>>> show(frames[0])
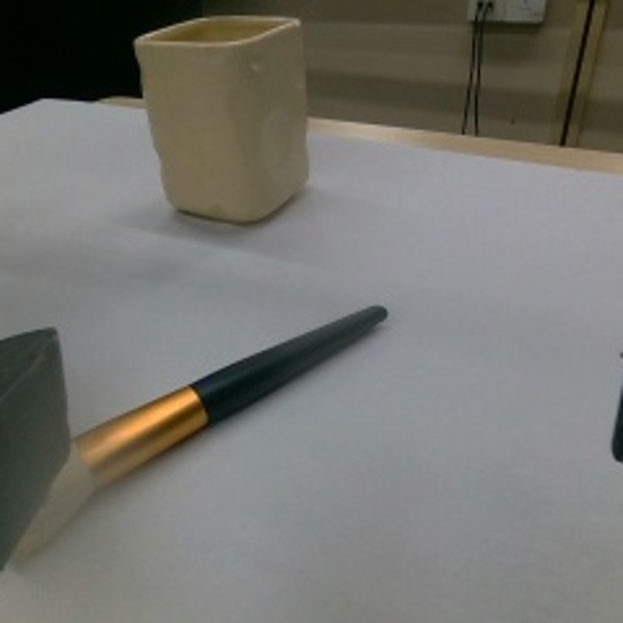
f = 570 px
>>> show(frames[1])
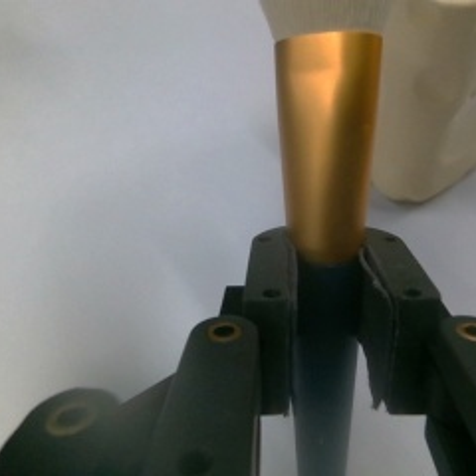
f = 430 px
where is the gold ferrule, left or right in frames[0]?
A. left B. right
A.
